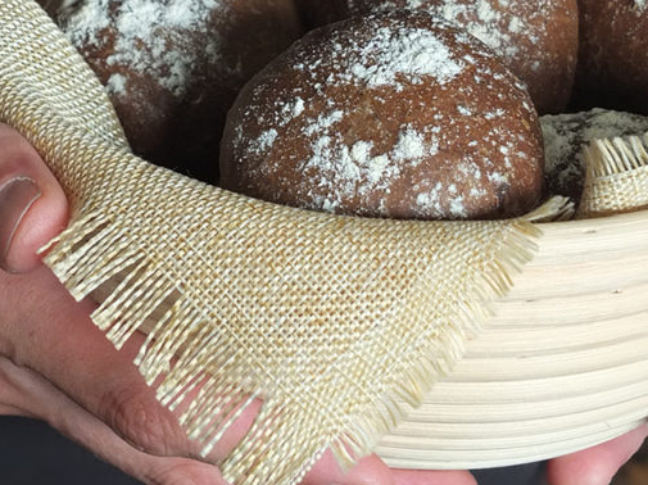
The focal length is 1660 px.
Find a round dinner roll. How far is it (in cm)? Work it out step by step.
Location: (385, 126)
Opposite edges: (229, 118), (539, 134)
Size in the image = √((539 − 229)² + (134 − 118)²) = 310 px
Physical size ≈ 7.8 cm
Depth = focal length × physical size ÷ size in the image = 1660 × 7.8 ÷ 310 = 41.8 cm
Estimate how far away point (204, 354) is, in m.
0.38
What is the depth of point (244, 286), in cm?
37.8
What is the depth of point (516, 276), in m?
0.38
